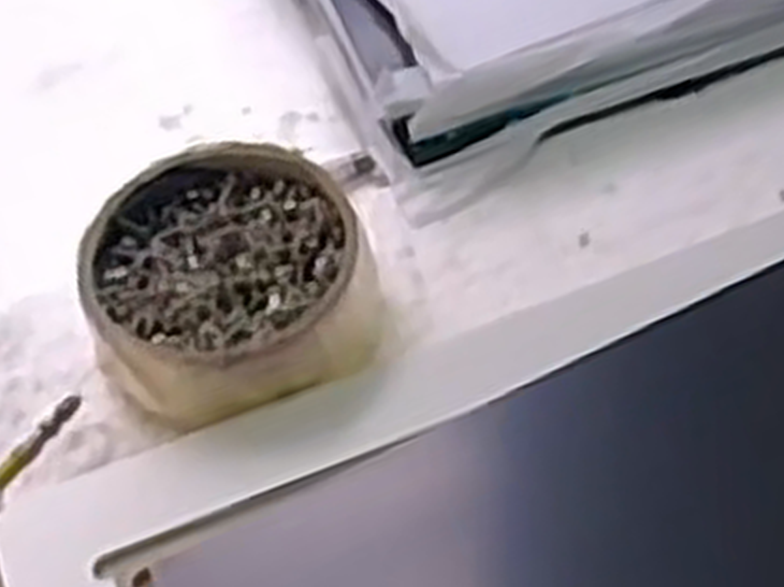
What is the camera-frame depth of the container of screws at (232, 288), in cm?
45.0
